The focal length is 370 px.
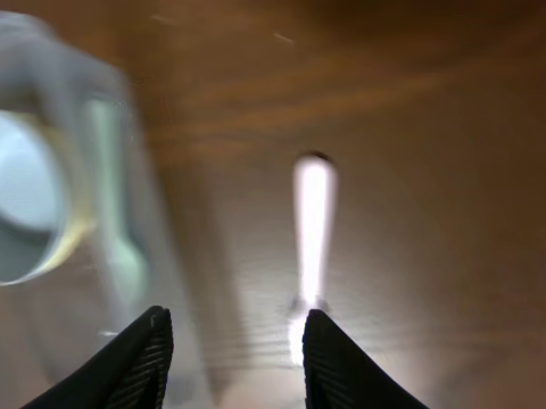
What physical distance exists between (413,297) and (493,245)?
6.0 centimetres

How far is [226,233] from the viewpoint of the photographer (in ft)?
0.902

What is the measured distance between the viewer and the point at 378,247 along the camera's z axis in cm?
26.3

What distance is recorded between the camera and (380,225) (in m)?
0.260

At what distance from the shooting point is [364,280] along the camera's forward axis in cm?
26.8

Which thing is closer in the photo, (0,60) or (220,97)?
(0,60)

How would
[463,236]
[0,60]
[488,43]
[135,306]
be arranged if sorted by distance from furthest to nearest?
[135,306] > [463,236] > [488,43] > [0,60]

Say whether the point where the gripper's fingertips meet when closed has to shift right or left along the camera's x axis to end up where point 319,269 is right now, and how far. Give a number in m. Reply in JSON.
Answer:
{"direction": "right", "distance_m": 0.043}

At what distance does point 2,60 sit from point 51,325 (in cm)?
23.0

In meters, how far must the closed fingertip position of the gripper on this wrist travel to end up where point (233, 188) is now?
0.181

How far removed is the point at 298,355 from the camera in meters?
0.284

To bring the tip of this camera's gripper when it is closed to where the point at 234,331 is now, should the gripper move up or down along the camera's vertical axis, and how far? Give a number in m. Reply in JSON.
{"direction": "down", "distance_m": 0.065}

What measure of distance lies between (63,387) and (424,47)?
25.5 cm

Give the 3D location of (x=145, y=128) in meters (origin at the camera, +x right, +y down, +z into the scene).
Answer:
(-0.096, -0.057, 0.268)

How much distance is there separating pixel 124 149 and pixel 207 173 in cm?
6.9

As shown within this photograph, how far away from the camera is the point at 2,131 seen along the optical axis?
0.243m

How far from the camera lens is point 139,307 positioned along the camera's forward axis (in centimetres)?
29.5

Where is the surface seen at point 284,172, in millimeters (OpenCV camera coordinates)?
(8, -23, 261)

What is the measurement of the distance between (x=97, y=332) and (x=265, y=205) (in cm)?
18.8

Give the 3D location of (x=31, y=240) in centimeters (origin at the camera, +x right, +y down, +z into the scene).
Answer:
(-19.1, 2.9, 27.2)

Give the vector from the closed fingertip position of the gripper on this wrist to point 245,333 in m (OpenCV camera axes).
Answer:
(-0.012, 0.066, 0.193)

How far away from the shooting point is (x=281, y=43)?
247mm

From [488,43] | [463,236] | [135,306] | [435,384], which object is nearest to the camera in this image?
[488,43]

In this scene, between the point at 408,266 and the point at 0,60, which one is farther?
the point at 408,266

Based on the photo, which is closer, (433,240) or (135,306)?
(433,240)

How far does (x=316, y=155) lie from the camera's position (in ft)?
0.841

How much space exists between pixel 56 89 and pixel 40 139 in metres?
0.074
